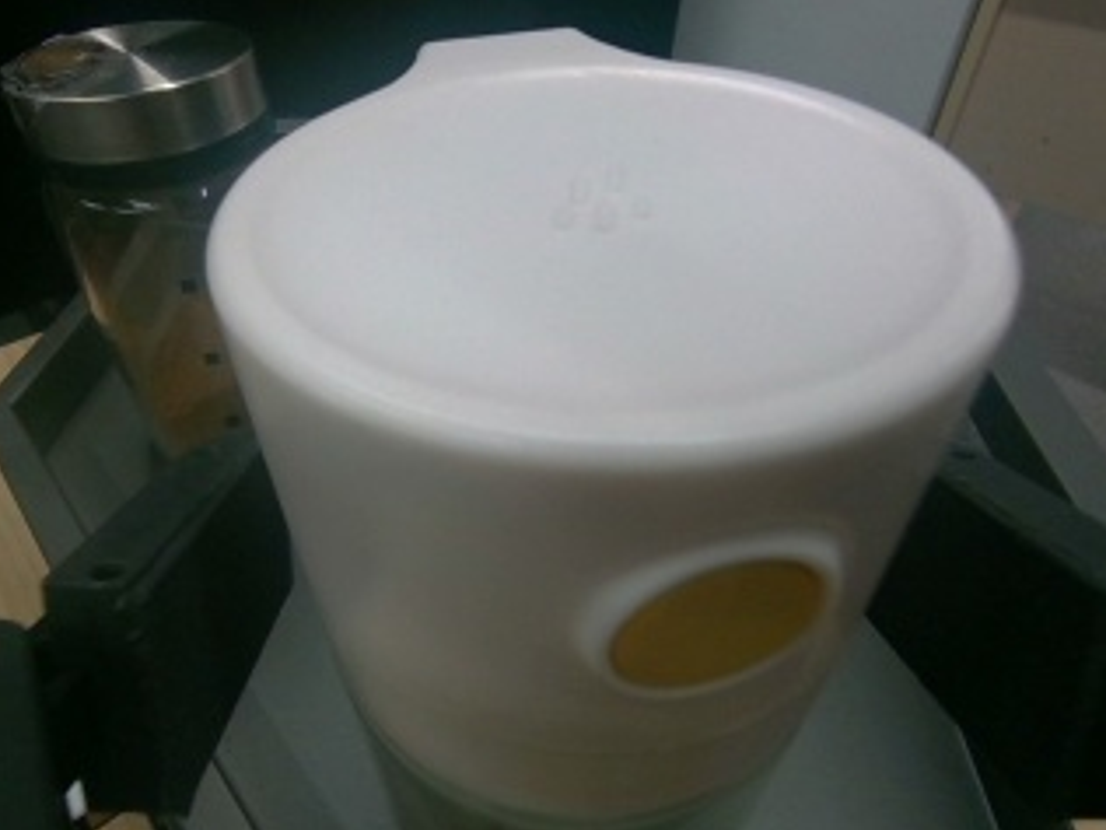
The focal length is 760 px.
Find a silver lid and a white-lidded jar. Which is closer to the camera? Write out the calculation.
Silver lid: at (124, 92), depth ≈ 15.4 cm
White-lidded jar: at (614, 285), depth ≈ 5.0 cm
Compare the depths: 5.0 < 15.4
Closer to the camera: white-lidded jar
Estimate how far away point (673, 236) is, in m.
0.054
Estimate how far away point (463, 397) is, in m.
0.043
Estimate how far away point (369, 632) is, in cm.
6.3
